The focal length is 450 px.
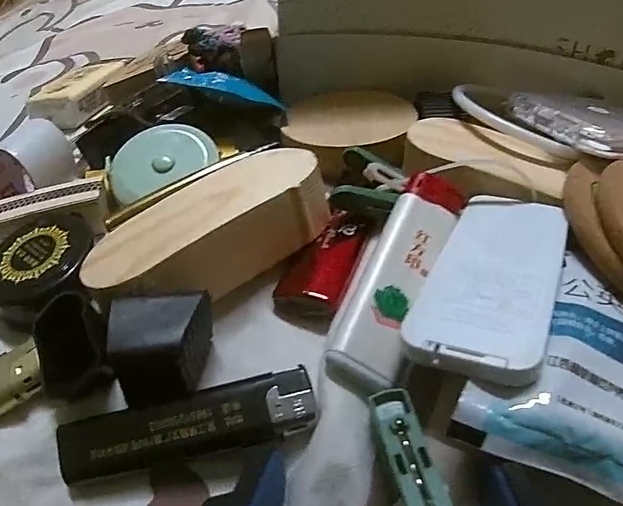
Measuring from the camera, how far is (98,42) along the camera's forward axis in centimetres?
44.0

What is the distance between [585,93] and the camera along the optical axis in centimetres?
21.8

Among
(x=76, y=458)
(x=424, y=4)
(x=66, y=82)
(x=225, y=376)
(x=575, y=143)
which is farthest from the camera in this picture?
(x=66, y=82)

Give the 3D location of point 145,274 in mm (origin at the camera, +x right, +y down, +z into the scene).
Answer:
(-49, 5, 127)

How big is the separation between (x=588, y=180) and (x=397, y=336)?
0.330 feet

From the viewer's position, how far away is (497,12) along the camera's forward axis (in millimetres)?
201

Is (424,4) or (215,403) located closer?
(215,403)

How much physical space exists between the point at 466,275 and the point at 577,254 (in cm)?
4.5

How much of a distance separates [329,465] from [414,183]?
9.9 cm

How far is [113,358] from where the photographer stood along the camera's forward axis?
111 millimetres

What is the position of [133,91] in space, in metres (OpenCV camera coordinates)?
(-0.112, -0.104, 0.254)

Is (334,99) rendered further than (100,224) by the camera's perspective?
Yes

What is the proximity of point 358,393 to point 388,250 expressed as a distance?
0.046 metres

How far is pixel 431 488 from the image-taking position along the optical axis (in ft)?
0.300

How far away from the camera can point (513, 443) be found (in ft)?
0.309

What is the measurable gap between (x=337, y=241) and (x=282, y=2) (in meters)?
0.141

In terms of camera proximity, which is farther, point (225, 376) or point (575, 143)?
point (575, 143)

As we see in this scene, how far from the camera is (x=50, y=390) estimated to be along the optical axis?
11.2 centimetres

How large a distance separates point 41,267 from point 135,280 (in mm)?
50

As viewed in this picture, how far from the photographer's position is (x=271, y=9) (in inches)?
17.72

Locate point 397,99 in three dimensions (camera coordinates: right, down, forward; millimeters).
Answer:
(42, -82, 224)

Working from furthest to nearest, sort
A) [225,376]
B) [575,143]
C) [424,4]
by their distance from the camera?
[424,4] > [575,143] > [225,376]

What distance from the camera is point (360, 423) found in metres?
0.115
